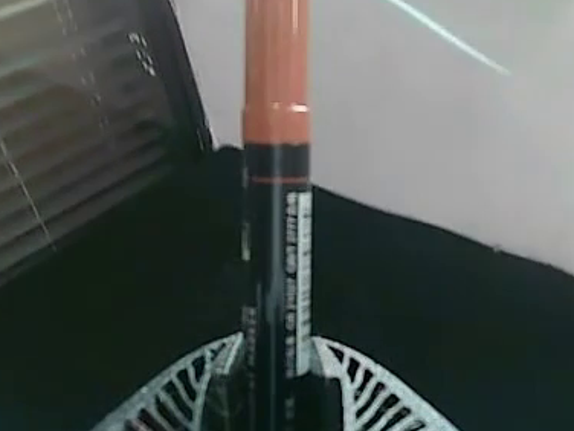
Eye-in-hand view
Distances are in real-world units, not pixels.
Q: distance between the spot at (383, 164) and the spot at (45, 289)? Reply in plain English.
The real-world distance between the spot at (383, 164) and the spot at (45, 289) is approximately 305 millimetres.
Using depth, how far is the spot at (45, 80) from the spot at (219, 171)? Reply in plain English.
The distance from the spot at (45, 80) to the spot at (219, 171) is 178 millimetres.
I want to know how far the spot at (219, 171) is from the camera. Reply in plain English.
The spot at (219, 171) sits 697 millimetres from the camera.
